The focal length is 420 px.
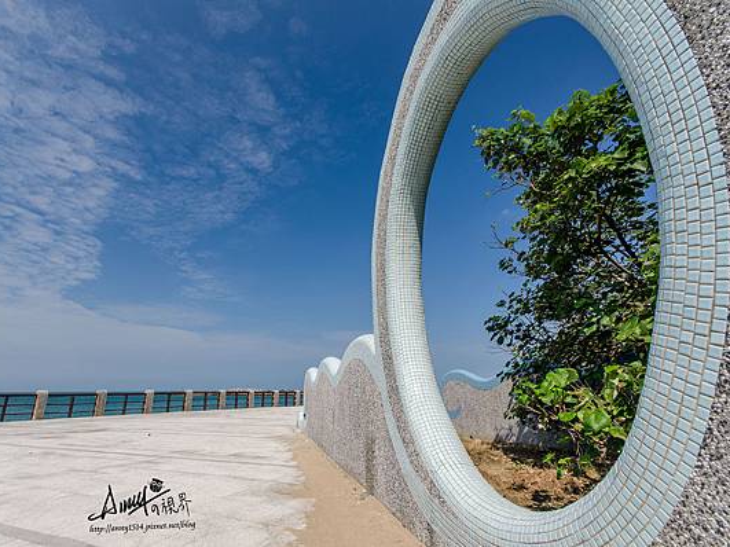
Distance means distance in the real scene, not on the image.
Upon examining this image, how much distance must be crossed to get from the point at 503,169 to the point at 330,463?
18.3 ft

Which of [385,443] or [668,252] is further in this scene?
[385,443]

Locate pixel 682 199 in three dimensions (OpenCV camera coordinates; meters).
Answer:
(1.40, -0.32, 1.88)

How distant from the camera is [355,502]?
4.89 metres

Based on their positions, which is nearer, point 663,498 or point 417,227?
point 663,498

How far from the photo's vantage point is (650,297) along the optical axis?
393 centimetres

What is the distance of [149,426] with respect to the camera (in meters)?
13.6

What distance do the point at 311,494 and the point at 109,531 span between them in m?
2.27

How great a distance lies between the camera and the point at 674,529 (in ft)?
5.81

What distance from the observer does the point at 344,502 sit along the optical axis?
195 inches

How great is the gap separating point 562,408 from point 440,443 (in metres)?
1.36

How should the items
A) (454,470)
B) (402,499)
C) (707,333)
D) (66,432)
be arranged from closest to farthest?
(707,333)
(454,470)
(402,499)
(66,432)

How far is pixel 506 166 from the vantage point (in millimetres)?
5528

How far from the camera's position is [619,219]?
15.7 ft

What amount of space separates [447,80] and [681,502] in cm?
380

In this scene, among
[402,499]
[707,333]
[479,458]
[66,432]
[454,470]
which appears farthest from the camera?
[66,432]

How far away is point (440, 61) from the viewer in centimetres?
412

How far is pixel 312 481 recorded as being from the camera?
6.05 metres

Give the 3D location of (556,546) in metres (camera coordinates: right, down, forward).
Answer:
(1.07, 1.53, 2.36)

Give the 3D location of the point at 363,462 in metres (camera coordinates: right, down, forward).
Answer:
(-0.02, 2.45, 5.40)

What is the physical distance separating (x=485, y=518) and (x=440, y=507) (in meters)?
0.59

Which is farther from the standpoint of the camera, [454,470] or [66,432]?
[66,432]

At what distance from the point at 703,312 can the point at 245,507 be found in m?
4.80
